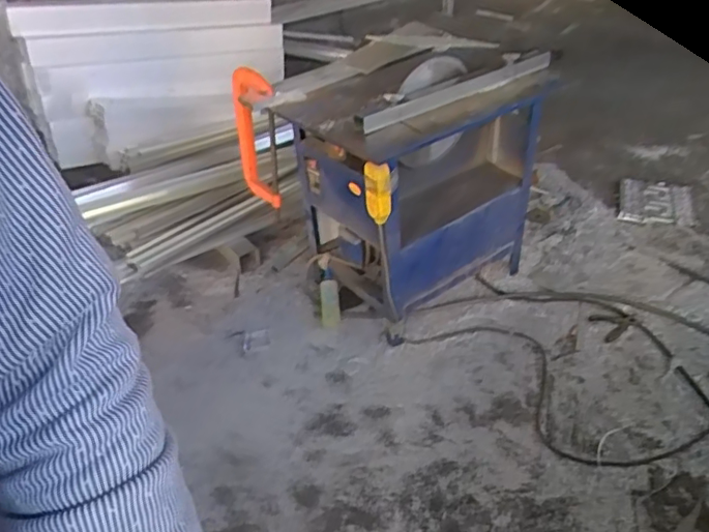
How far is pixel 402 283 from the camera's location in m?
1.502

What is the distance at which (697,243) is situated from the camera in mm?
1812

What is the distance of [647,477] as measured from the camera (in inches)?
50.32

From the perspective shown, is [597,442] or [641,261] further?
[641,261]

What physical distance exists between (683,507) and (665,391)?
320 mm

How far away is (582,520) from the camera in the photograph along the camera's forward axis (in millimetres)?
1219

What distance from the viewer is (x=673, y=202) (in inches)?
78.69

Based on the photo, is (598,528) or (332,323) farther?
(332,323)

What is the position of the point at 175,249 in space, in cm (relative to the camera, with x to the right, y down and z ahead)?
(-55.8, -5.0, 186.2)

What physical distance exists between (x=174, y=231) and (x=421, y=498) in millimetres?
1097

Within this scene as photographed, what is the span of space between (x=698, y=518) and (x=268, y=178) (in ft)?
4.501

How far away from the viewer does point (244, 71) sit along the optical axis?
1.498 meters

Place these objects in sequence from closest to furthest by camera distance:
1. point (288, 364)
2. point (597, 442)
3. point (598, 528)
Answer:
1. point (598, 528)
2. point (597, 442)
3. point (288, 364)

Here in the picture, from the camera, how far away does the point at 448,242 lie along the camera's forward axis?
1513 millimetres

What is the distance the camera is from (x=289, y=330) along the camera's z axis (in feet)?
5.486

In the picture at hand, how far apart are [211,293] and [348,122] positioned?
2.632 feet

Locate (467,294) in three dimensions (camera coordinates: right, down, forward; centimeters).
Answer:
(32.2, 8.1, 170.4)

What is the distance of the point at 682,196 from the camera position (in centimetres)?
201.7

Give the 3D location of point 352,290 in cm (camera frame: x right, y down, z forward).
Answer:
(-0.6, 6.7, 164.7)

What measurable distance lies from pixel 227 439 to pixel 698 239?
1494mm

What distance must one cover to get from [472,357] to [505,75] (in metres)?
0.701

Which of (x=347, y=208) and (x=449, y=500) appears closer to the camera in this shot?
(x=449, y=500)

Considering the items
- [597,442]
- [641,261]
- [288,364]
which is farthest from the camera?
[641,261]
